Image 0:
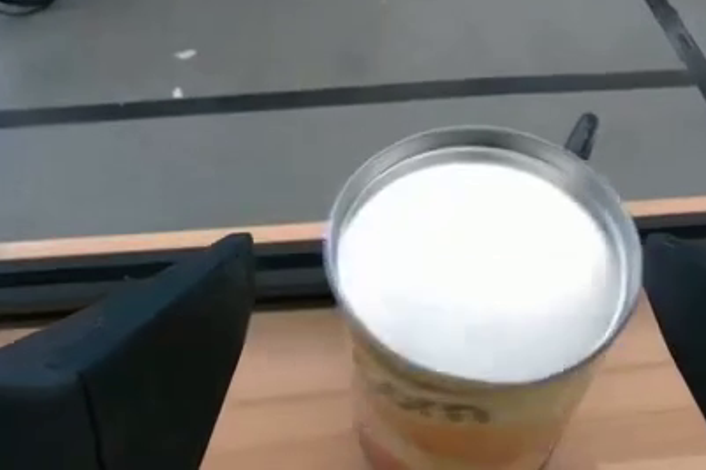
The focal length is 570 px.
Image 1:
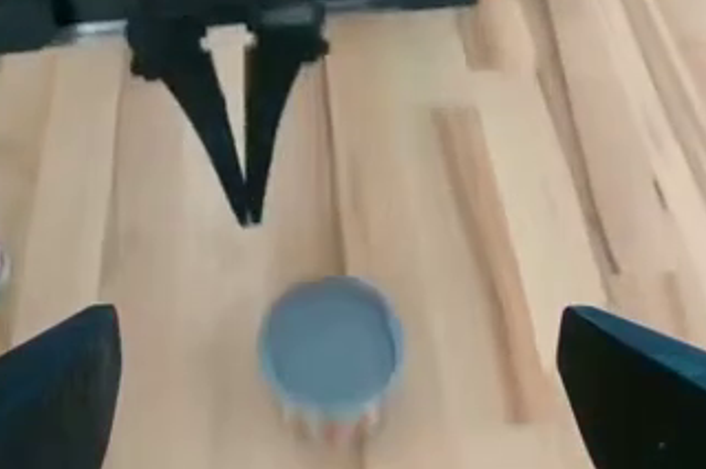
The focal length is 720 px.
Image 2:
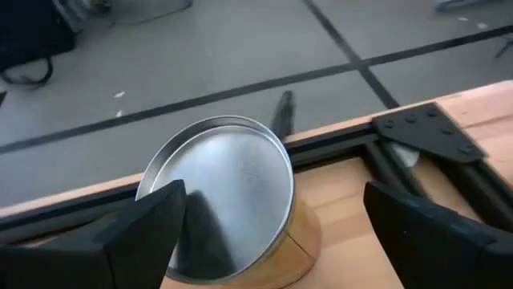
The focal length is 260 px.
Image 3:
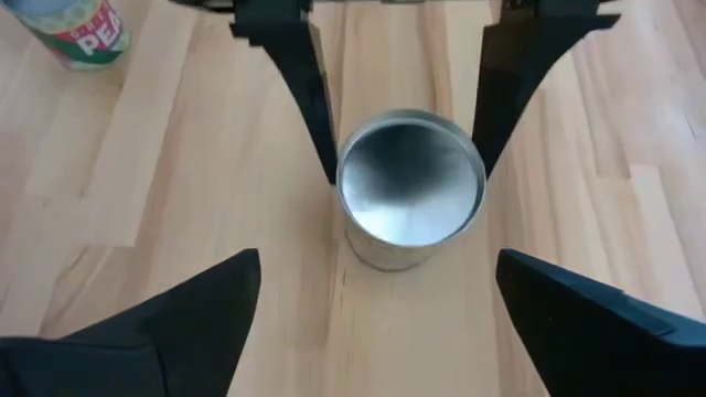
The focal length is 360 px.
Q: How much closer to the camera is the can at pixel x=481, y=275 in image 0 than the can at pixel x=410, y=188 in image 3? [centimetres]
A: 3.7
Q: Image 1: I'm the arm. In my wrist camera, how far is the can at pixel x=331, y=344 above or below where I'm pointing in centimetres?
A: down: 11.4
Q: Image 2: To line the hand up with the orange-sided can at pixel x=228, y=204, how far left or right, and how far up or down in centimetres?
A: left: 2.1, down: 0.3
